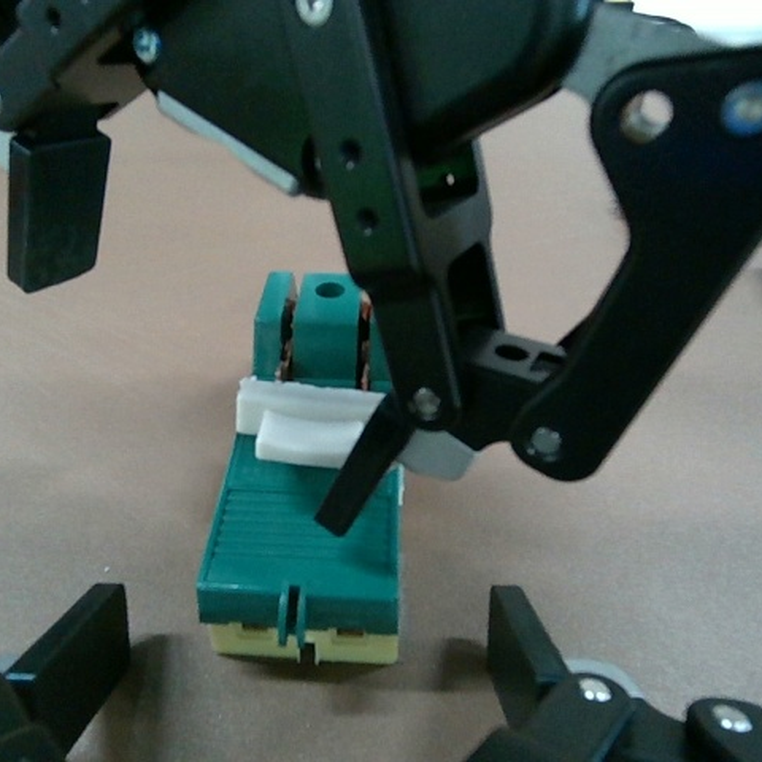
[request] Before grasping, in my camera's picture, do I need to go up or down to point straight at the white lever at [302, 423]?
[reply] Direction: up.
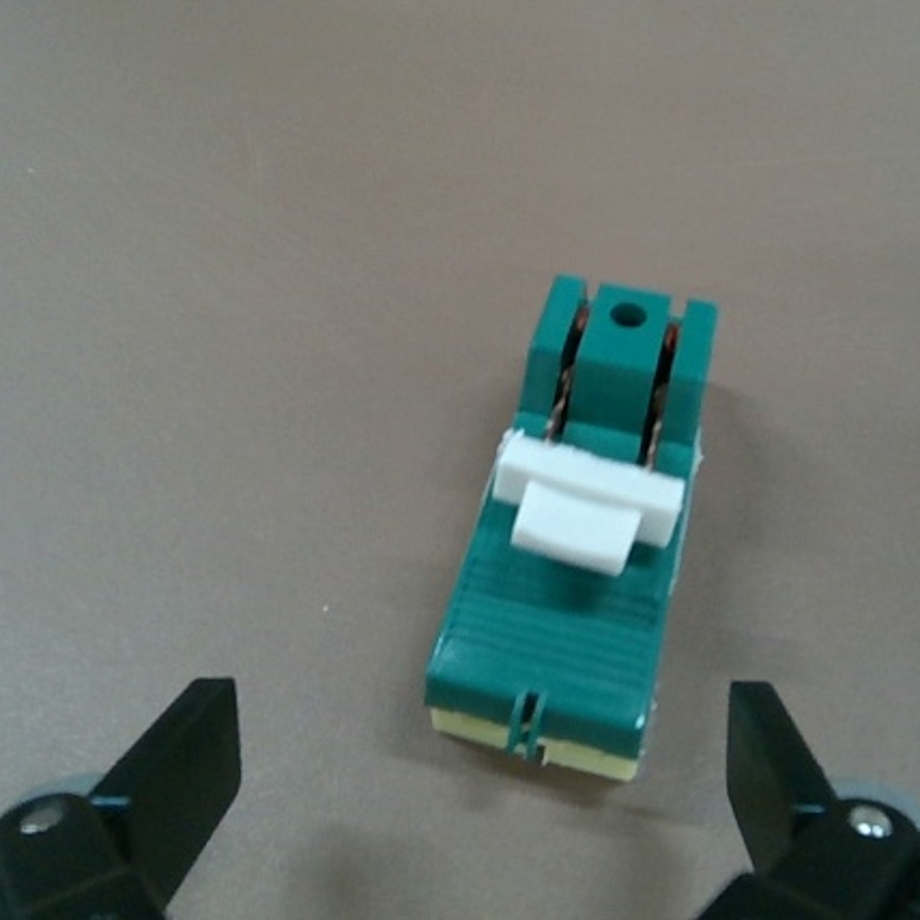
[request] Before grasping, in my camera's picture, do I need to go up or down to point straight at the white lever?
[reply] Direction: up.
